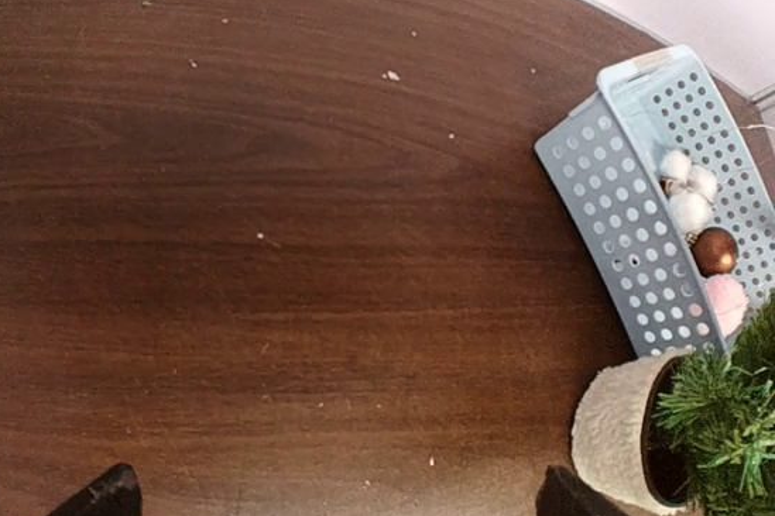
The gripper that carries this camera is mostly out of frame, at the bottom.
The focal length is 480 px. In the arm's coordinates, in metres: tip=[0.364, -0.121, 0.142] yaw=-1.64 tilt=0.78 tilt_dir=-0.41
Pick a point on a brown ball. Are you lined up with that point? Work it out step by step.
Brown ball: at (713, 250)
Spot straight below the gripper: (252, 443)
Error right in the picture ≈ 0.383 m
Error up in the picture ≈ 0.127 m
Picture right, in the arm's axes = (cos(yaw), sin(yaw)) = (cos(-1.64), sin(-1.64)) = (-0.069, -0.998)
Picture up, in the arm's axes = (-sin(yaw), cos(yaw)) = (0.998, -0.069)
Move = error right × picture right + error up × picture up = 0.383 × (-0.069, -0.998) + 0.127 × (0.998, -0.069) = (0.100, -0.391) m
Goal = tip + move = (0.364, -0.121) + (0.100, -0.391) = (0.464, -0.512) m
Length of the move = √(0.100² + (-0.391)²) = 0.404 m
Lined up (within 0.02 m)? 0.404 ≥ 0.02, so no
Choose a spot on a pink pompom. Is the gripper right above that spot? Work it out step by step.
Pink pompom: at (726, 295)
Spot straight below the gripper: (252, 443)
Error right in the picture ≈ 0.374 m
Error up in the picture ≈ 0.083 m
Picture right, in the arm's axes = (cos(yaw), sin(yaw)) = (cos(-1.64), sin(-1.64)) = (-0.069, -0.998)
Picture up, in the arm's axes = (-sin(yaw), cos(yaw)) = (0.998, -0.069)
Move = error right × picture right + error up × picture up = 0.374 × (-0.069, -0.998) + 0.083 × (0.998, -0.069) = (0.057, -0.379) m
Goal = tip + move = (0.364, -0.121) + (0.057, -0.379) = (0.421, -0.500) m
Length of the move = √(0.057² + (-0.379)²) = 0.383 m
Lined up (within 0.02 m)? 0.383 ≥ 0.02, so no
